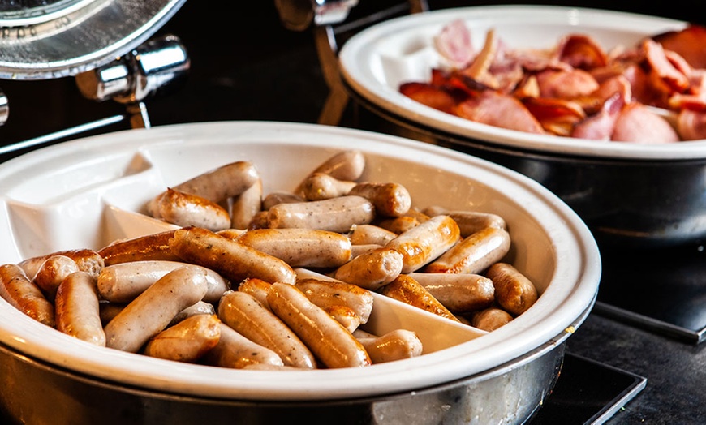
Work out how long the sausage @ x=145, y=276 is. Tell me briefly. Estimated 8.8 cm.
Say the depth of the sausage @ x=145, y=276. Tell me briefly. 89.2 cm from the camera.
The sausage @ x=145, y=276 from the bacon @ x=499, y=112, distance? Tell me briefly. ~43.5 cm
